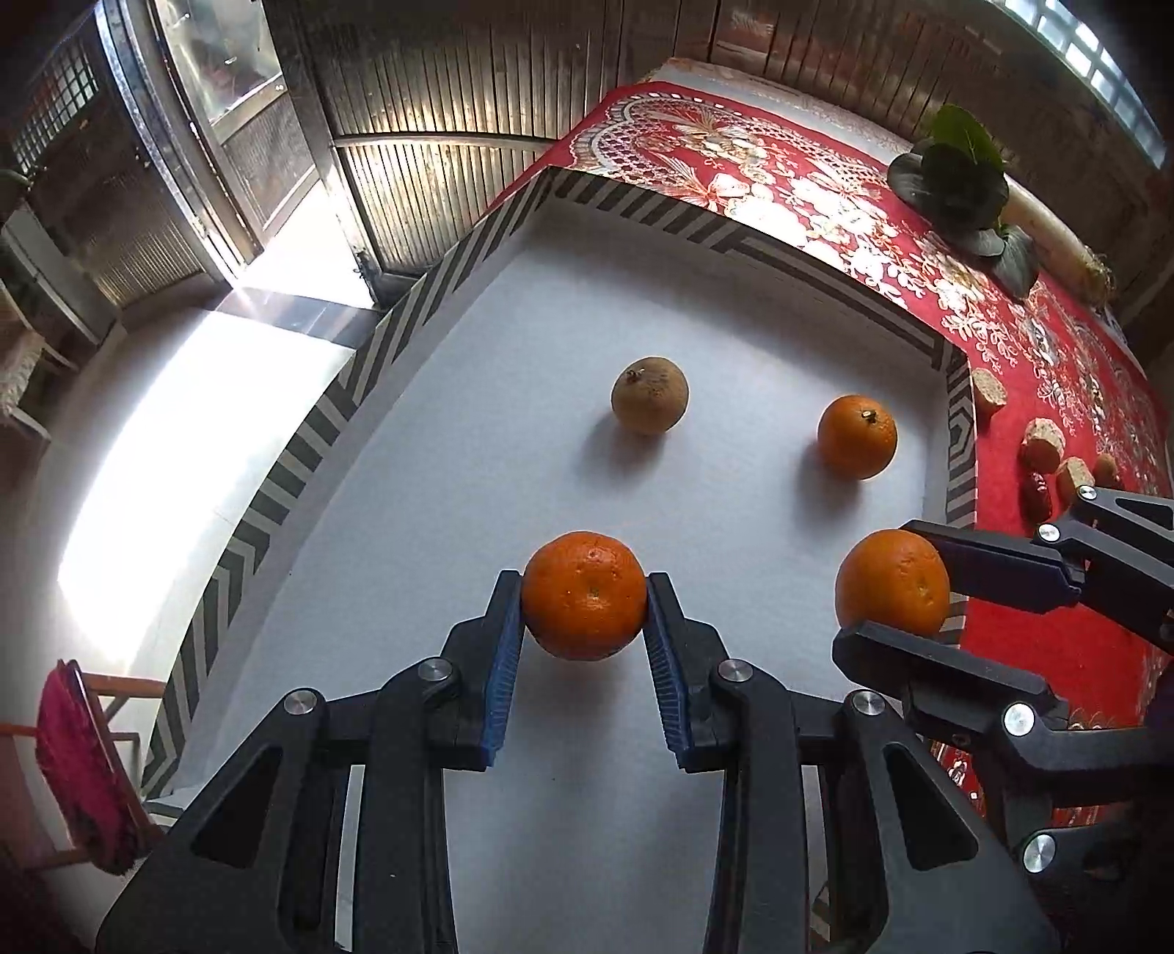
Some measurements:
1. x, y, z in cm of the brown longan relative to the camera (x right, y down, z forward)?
(2.3, -2.8, 14.5)
